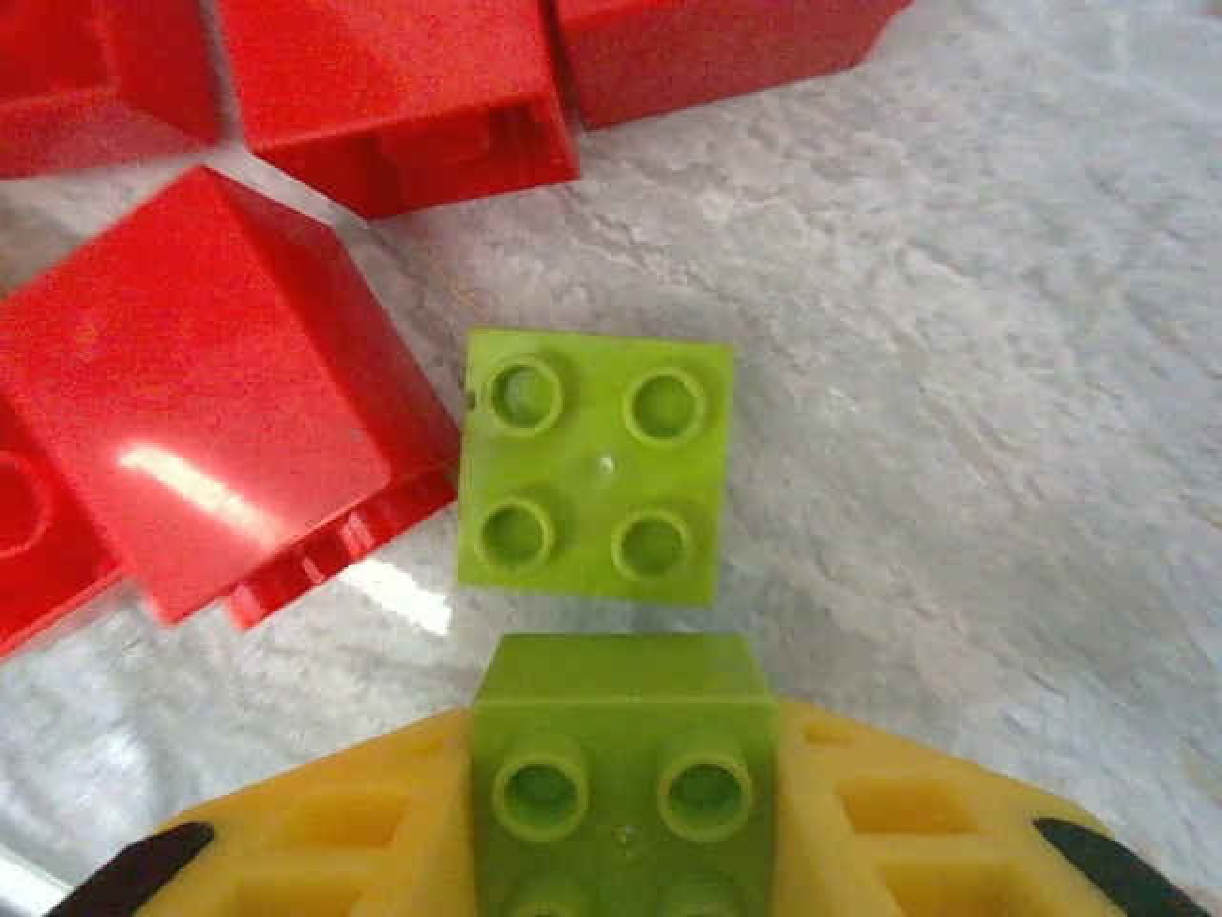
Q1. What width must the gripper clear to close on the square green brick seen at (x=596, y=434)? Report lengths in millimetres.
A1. 31 mm

